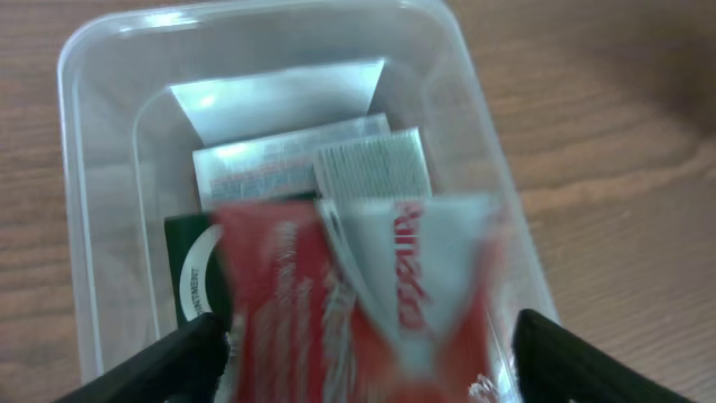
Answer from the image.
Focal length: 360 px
### Estimate the camera's range to point (x=56, y=200). Use millimetres.
About 189mm.

### Measure point (x=686, y=63) to point (x=634, y=255), straight line. Use millimetres.
My estimate is 165mm.

### Order point (x=628, y=380) and point (x=634, y=255) by distance to the camera: which is closest?
Point (x=628, y=380) is in front.

